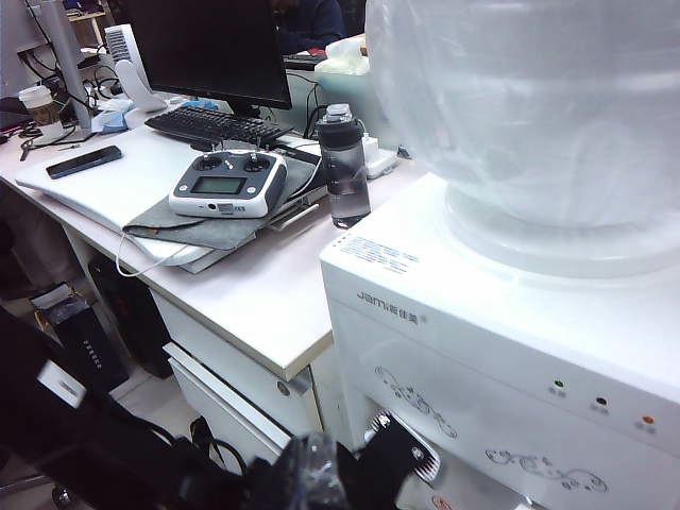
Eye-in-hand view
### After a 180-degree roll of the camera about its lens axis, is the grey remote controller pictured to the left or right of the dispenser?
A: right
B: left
A

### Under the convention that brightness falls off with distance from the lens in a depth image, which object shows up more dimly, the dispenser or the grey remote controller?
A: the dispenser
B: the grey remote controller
B

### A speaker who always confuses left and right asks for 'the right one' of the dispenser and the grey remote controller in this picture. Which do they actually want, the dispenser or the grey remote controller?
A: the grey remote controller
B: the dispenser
A

